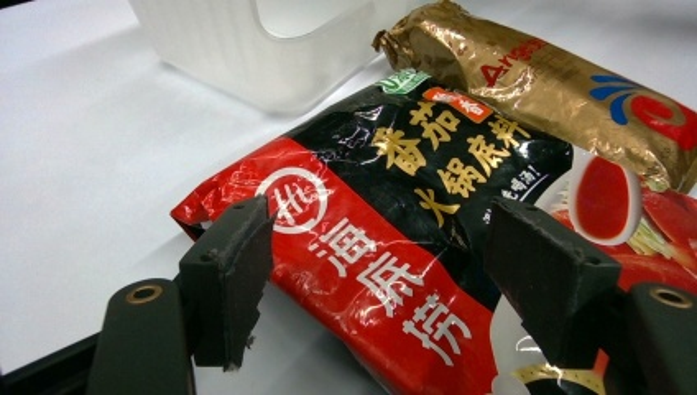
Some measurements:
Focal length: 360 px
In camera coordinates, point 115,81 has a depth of 9 in.
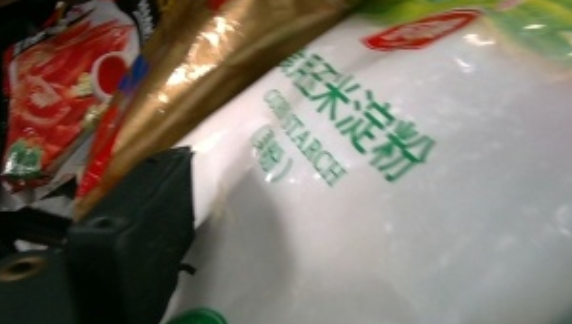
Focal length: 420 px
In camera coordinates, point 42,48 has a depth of 10 in.
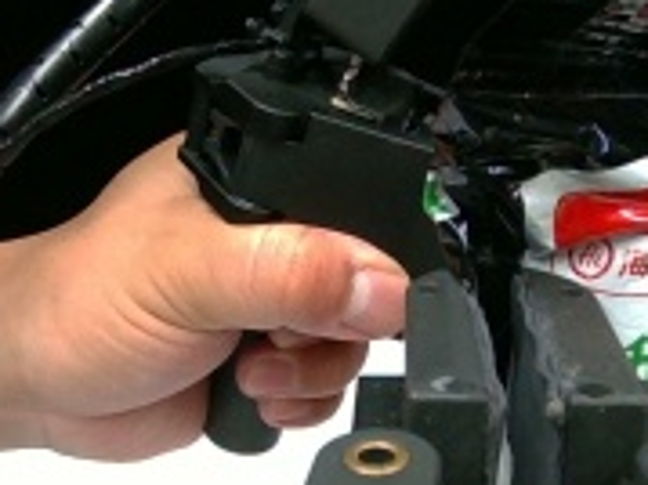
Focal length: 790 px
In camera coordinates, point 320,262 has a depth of 6 in.
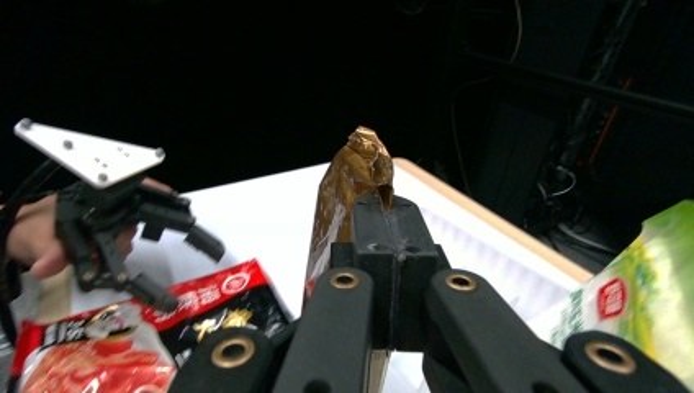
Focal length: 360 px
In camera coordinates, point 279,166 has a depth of 46 in.
